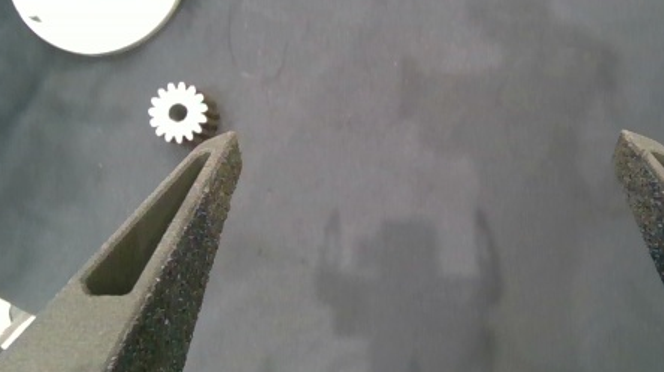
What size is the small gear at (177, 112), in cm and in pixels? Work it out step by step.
True size: about 4.3 cm
Edges: (152, 116), (214, 108)
Apparent size = sqrt((214 - 152)^2 + (116 - 108)^2) = 63 px
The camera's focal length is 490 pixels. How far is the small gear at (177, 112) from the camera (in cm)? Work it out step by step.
Distance from the camera = focal length * true size / apparent size = 490 * 4.3 / 63 = 33.4 cm
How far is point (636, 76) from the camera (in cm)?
35.7
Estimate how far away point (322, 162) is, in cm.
36.1
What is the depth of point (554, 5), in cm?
36.3
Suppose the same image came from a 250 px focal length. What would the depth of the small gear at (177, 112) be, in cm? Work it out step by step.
Distance from the camera = focal length * true size / apparent size = 250 * 4.3 / 63 = 17.1 cm
